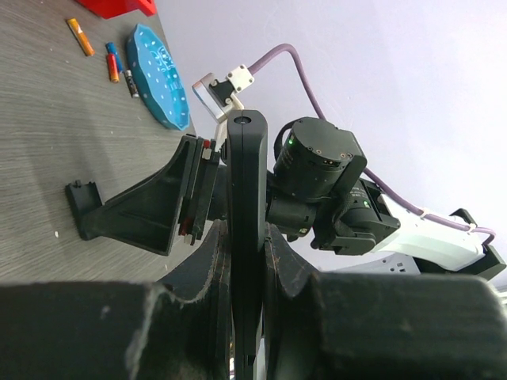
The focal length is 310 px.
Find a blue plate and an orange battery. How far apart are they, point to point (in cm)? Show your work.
Blue plate: at (157, 79), depth ≈ 58.1 cm
Orange battery: at (73, 23), depth ≈ 36.9 cm
Gap across the image ≈ 3.6 cm
Depth gap = 58.1 - 36.9 = 21.2 cm
Straight-line distance = √(gap across the image² + depth gap²) = √(3.6² + 21.2²) = 21.5 cm
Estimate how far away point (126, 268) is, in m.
0.344
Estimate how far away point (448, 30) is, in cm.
71.6
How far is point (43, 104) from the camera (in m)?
0.294
